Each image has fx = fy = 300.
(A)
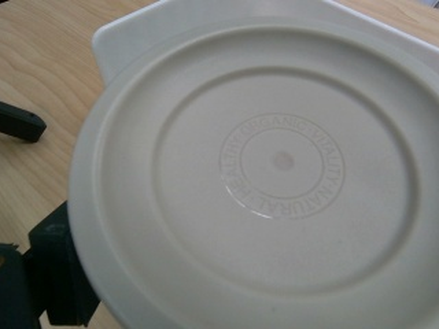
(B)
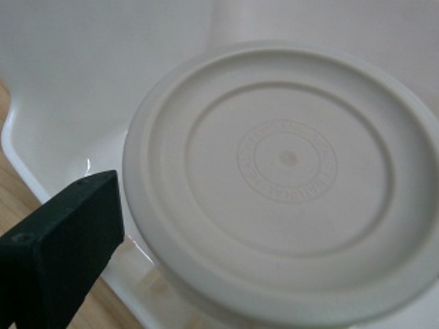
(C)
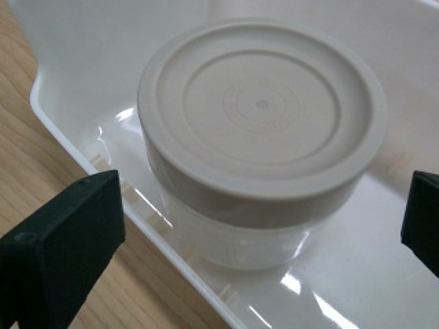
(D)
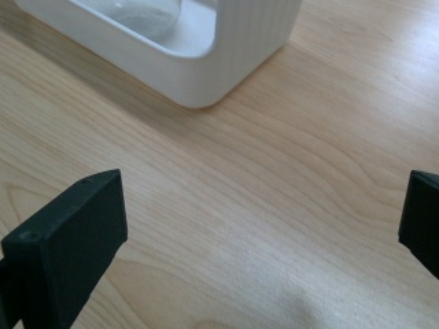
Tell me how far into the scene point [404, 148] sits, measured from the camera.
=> 7 inches.
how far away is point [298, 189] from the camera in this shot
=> 7 inches.
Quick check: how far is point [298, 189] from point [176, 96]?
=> 4 inches.
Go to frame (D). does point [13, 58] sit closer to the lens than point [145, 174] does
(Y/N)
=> N.
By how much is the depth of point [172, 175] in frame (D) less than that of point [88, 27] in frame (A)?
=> 6 inches.
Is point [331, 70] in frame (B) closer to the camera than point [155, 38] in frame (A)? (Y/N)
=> Y.
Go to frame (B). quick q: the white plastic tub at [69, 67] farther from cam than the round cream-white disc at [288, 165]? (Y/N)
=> Y.
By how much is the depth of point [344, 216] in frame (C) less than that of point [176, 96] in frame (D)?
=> 1 inch.
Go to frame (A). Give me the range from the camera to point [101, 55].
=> 6 inches.
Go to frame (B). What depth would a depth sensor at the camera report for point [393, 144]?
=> 3 inches.
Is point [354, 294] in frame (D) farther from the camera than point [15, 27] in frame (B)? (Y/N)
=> Y.
